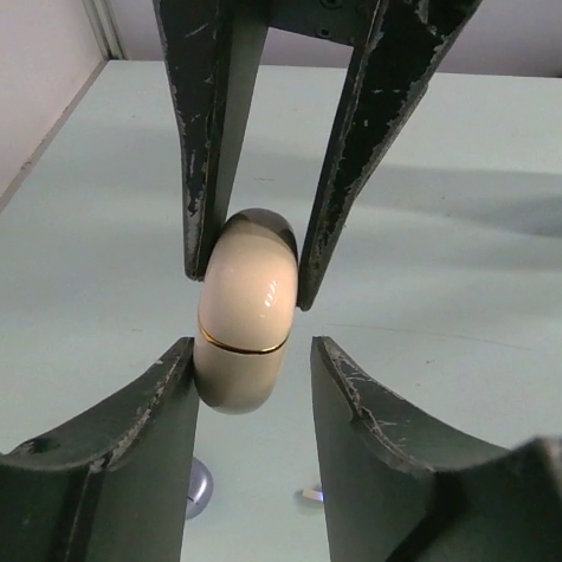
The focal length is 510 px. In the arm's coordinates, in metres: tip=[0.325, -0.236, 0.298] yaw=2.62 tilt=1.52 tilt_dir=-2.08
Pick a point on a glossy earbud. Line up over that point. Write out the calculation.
Glossy earbud: at (251, 277)
Spot straight below the gripper: (308, 542)
Error right in the image ~ 0.005 m (measured parallel to the ground, though from here the point appears left of the landing spot)
Error up in the image ~ -0.004 m
Image right, in the arm's axes = (cos(yaw), sin(yaw)) = (cos(2.62), sin(2.62)) = (-0.867, 0.498)
Image up, in the arm's axes = (-sin(yaw), cos(yaw)) = (-0.498, -0.867)
Move = error right * image right + error up * image up = 0.005 * (-0.867, 0.498) + (-0.004) * (-0.498, -0.867) = (-0.002, 0.006) m
Target = tip + move = (0.325, -0.236) + (-0.002, 0.006) = (0.323, -0.230) m
Distance to move = sqrt((-0.002)**2 + 0.006**2) = 0.006 m
Lined up to begin with (within 0.02 m)? 0.006 < 0.02, so yes
